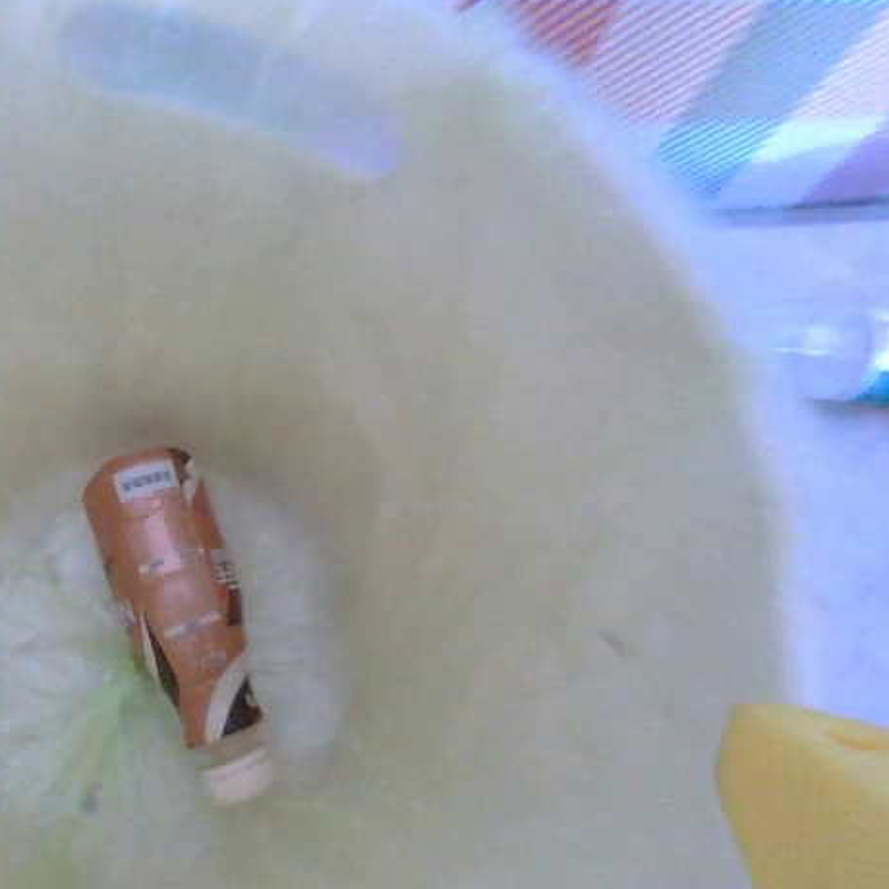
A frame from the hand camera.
If the right side of the image is trimmed away right up to the gripper, is the white cap at 240,779 removed? no
Would a rightward sideways sweep of the gripper, in the camera's view, be the direction that could clip the white cap at 240,779? no
